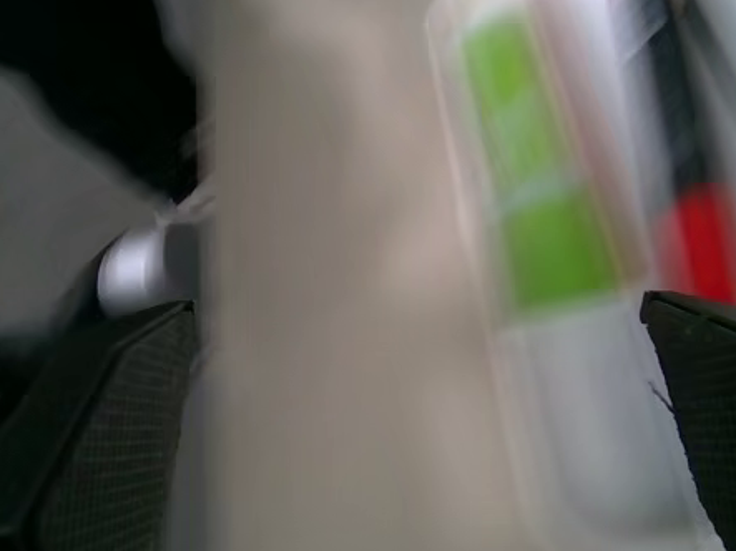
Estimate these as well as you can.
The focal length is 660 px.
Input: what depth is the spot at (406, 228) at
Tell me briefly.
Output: Looking through the camera, the spot at (406, 228) is about 8.2 in away.
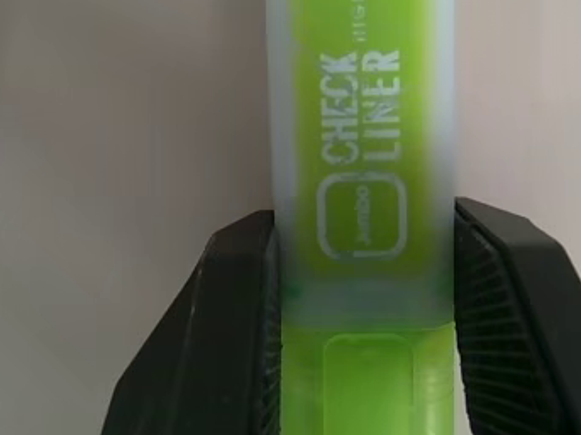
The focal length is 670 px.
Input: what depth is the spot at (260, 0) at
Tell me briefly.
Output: Looking through the camera, the spot at (260, 0) is about 3.7 in away.
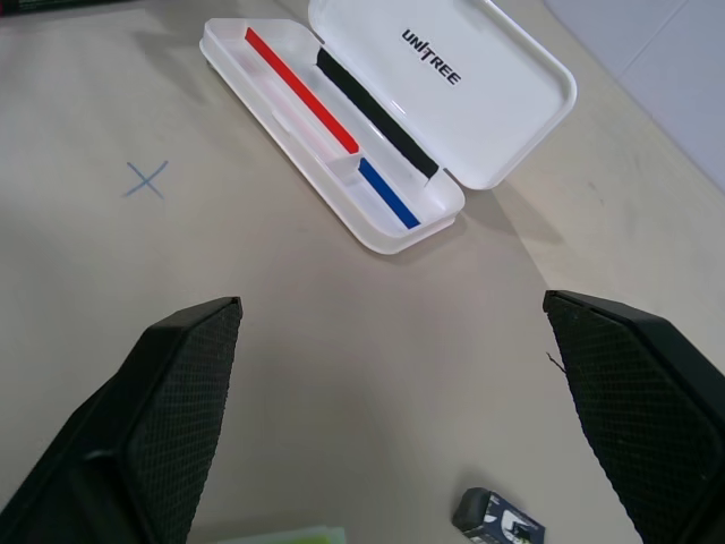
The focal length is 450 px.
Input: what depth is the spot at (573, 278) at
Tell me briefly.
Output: Looking through the camera, the spot at (573, 278) is about 13.3 in away.
